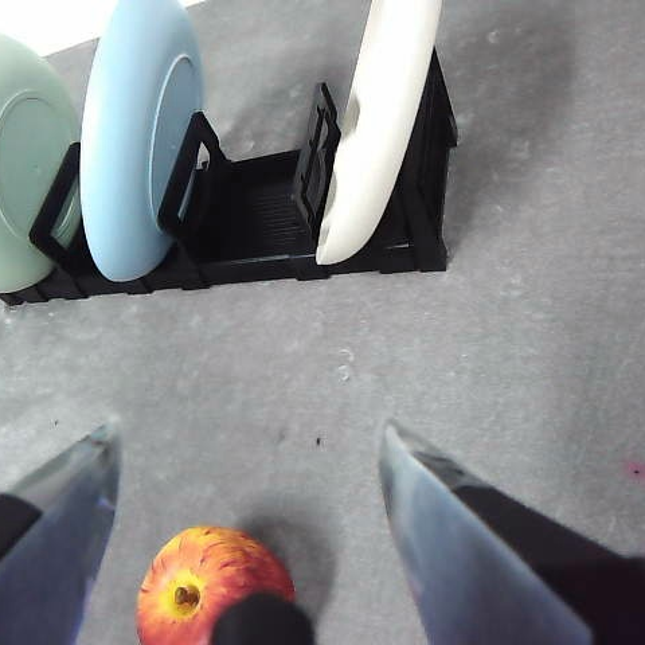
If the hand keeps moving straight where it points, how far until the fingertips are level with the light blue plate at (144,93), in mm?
around 251 millimetres

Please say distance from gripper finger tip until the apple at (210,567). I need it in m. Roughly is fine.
around 0.17 metres

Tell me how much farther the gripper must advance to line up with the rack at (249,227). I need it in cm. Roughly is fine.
around 35 centimetres

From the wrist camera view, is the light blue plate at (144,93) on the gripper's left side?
yes

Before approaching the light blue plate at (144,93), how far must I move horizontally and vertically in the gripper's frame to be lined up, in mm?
left 60 millimetres, up 68 millimetres

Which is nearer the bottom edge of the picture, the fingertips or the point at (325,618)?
the point at (325,618)

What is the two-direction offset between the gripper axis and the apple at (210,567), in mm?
left 19 millimetres, down 132 millimetres

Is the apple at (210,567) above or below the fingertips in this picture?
below

